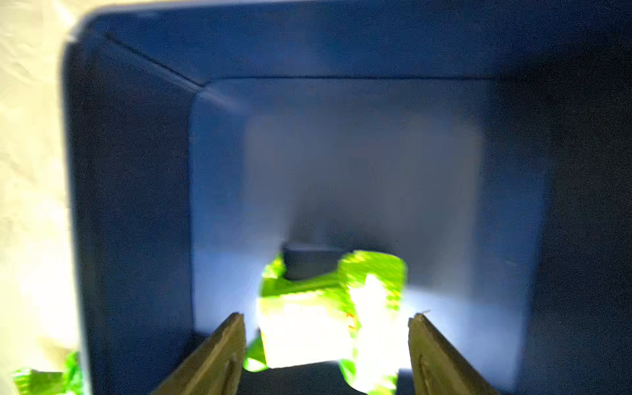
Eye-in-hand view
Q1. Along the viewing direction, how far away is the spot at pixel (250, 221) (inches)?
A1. Around 5.1 in.

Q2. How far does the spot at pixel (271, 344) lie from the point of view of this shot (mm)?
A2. Around 116 mm.

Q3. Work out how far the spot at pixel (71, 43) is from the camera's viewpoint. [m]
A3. Around 0.075 m.

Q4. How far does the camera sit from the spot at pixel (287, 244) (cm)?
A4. Around 12.9 cm.

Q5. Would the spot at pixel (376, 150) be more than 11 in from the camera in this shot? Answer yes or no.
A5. No.

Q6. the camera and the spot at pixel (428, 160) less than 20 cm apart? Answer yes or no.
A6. Yes.

